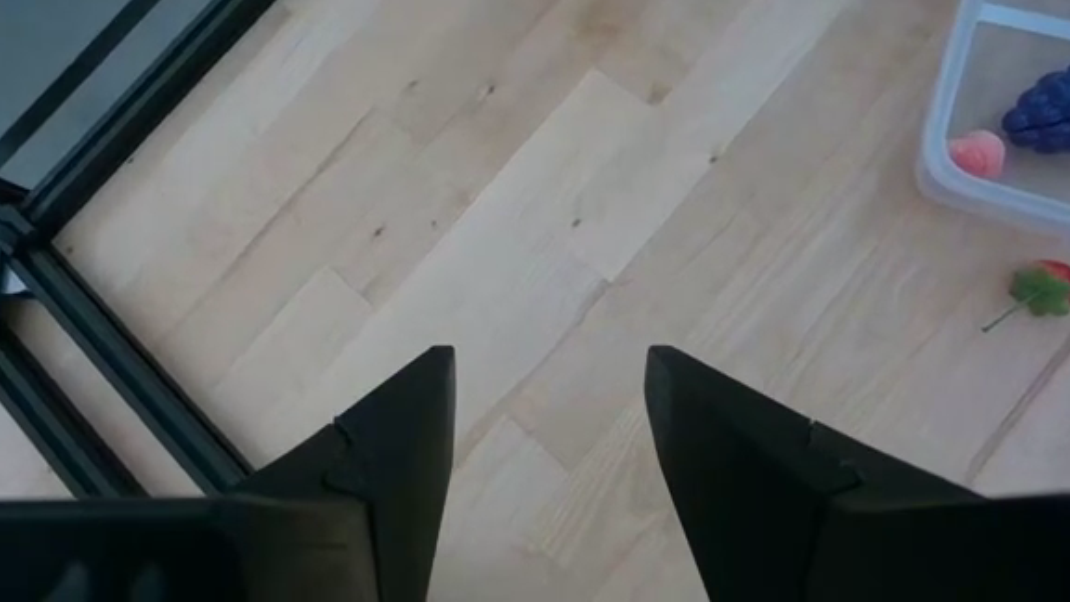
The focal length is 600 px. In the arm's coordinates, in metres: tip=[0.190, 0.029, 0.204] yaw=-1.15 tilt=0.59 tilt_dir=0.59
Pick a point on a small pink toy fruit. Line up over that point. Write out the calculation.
Small pink toy fruit: pixel (976, 149)
Going straight down, the gripper lands at: (569, 401)
Offset right in the picture ~ 0.203 m
Offset up in the picture ~ 0.117 m
Picture right, in the arm's axes = (cos(yaw), sin(yaw)) = (cos(-1.15), sin(-1.15)) = (0.408, -0.913)
Picture up, in the arm's axes = (-sin(yaw), cos(yaw)) = (0.913, 0.408)
Move = offset right * picture right + offset up * picture up = 0.203 * (0.408, -0.913) + 0.117 * (0.913, 0.408) = (0.190, -0.138) m
New position = tip + move = (0.190, 0.029) + (0.190, -0.138) = (0.380, -0.109) m
Length of the move = sqrt(0.190**2 + (-0.138)**2) = 0.235 m
Already lined up (within 0.02 m)? 0.235 >= 0.02, so no
